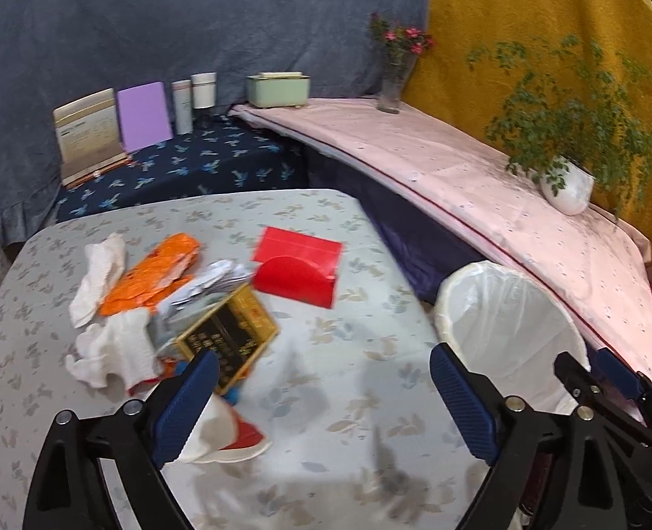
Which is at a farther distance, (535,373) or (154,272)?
(535,373)

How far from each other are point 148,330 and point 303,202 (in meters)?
0.32

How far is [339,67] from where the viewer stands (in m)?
0.96

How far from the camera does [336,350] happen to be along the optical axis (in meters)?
0.26

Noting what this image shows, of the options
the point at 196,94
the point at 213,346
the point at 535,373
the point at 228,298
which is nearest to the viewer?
the point at 213,346

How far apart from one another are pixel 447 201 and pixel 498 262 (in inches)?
5.29

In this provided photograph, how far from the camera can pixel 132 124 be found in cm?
65.2

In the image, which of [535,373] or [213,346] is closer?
[213,346]

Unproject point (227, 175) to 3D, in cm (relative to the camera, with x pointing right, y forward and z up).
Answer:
(-25.2, 67.0, 23.1)

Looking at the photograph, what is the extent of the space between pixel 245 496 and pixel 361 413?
0.12m

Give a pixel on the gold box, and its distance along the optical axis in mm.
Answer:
(229, 331), 221 mm

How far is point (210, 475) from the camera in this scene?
0.526ft

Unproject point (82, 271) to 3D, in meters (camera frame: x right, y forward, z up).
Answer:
(-0.347, 0.291, -0.008)

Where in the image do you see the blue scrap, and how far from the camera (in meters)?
[232,395], 0.206 meters

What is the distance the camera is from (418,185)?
1.556ft

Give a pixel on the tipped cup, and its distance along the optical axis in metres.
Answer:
(229, 436), 0.131 metres

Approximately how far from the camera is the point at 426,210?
464 mm

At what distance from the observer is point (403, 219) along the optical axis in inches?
27.11

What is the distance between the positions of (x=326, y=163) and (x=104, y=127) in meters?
0.73

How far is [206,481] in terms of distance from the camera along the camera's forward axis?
0.510ft
